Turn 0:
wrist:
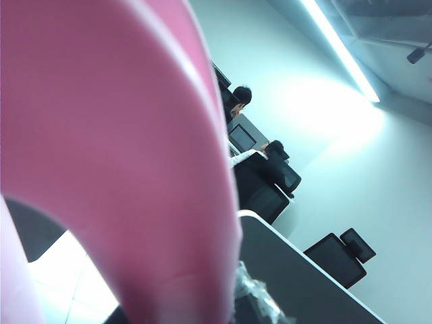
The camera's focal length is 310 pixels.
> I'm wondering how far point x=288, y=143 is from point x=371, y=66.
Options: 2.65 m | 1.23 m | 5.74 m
1.23 m
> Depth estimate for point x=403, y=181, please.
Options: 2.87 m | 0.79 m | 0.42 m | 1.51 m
2.87 m
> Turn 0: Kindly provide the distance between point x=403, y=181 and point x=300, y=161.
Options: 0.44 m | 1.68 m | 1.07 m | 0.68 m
1.07 m
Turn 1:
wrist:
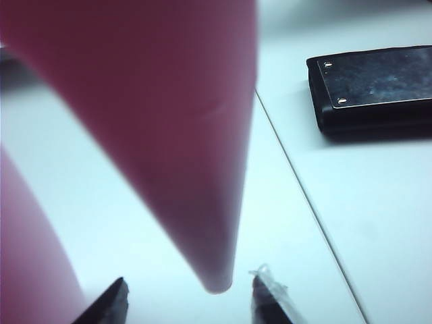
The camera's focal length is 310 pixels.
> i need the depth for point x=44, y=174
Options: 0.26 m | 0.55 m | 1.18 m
0.26 m
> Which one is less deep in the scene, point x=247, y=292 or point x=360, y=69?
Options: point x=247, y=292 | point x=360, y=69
point x=247, y=292
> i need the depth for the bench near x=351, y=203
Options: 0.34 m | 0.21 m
0.21 m
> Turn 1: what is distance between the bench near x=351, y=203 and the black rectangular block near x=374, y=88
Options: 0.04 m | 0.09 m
0.09 m
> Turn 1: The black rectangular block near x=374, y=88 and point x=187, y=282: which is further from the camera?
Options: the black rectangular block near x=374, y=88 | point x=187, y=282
the black rectangular block near x=374, y=88
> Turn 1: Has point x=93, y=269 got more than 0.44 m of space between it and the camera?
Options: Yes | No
No
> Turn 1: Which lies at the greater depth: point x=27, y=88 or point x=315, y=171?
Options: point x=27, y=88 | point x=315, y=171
point x=27, y=88
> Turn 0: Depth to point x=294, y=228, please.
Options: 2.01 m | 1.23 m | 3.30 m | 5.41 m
3.30 m
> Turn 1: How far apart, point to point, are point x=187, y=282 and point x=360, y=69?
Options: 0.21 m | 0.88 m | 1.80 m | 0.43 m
0.21 m
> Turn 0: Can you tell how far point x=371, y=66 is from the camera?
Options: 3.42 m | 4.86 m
3.42 m
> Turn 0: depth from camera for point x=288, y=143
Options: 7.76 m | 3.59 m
3.59 m
